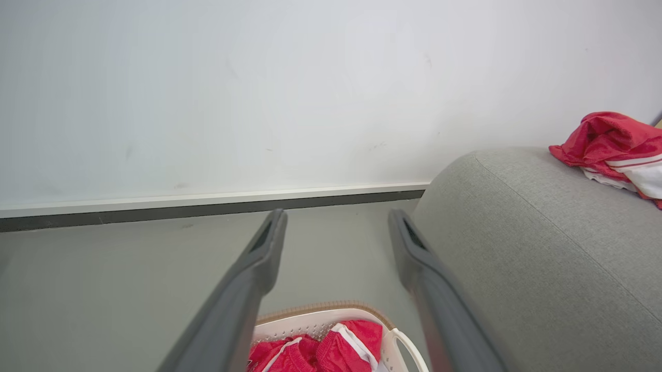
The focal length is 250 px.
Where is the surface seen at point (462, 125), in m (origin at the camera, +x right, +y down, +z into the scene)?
(0.394, -0.216, 0.745)

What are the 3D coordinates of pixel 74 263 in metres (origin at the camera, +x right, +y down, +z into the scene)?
(-0.541, 0.140, 0.506)

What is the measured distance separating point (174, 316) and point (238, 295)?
0.531 m

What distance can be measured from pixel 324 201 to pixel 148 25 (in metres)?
0.557

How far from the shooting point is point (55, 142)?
0.454 metres

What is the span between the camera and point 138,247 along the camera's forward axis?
566mm

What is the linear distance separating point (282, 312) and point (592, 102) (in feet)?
4.005

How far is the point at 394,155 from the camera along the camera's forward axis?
74.3cm

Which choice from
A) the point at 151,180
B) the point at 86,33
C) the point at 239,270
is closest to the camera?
the point at 239,270

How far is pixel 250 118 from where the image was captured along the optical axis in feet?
1.786

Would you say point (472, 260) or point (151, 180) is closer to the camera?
point (472, 260)

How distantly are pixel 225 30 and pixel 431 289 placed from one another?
1.727 ft

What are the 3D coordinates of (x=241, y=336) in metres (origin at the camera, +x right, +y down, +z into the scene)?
(-0.023, 0.036, 0.064)

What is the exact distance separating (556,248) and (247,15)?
24.17 inches

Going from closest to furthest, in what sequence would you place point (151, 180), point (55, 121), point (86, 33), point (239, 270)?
1. point (239, 270)
2. point (86, 33)
3. point (55, 121)
4. point (151, 180)

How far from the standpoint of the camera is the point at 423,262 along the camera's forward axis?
0.250 feet

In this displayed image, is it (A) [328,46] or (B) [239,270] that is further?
(A) [328,46]

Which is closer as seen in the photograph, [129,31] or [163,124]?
[129,31]

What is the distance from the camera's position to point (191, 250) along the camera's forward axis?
0.586 metres

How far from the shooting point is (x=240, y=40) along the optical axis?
17.58 inches

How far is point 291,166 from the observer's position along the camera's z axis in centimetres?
66.0

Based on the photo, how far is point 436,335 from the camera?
0.062 meters

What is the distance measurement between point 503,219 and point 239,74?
1.785 feet
